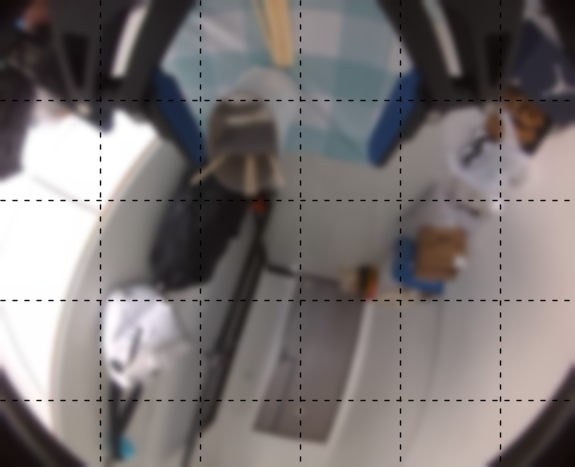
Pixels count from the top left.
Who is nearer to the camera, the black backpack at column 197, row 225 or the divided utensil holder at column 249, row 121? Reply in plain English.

Between the black backpack at column 197, row 225 and the divided utensil holder at column 249, row 121, the one that comes first in depth is the divided utensil holder.

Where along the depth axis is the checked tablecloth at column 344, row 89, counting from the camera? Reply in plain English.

The distance between the lens and the checked tablecloth at column 344, row 89 is 29.8 centimetres.

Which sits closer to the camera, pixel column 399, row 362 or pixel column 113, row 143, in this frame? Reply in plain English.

Of the two, pixel column 399, row 362 and pixel column 113, row 143, the one nearest the camera is pixel column 113, row 143.

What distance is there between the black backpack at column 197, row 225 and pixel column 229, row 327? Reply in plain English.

As the crow flies, the black backpack at column 197, row 225 to pixel column 229, row 327 is 62.2 centimetres.

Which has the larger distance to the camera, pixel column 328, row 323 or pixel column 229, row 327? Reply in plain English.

Of pixel column 328, row 323 and pixel column 229, row 327, the more remote from the camera is pixel column 328, row 323.

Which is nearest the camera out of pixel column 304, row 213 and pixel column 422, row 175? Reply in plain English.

From the camera's viewpoint, the closer of pixel column 304, row 213 and pixel column 422, row 175 is pixel column 422, row 175.

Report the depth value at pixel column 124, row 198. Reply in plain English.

The distance from the camera to pixel column 124, row 198 is 40.4 centimetres.

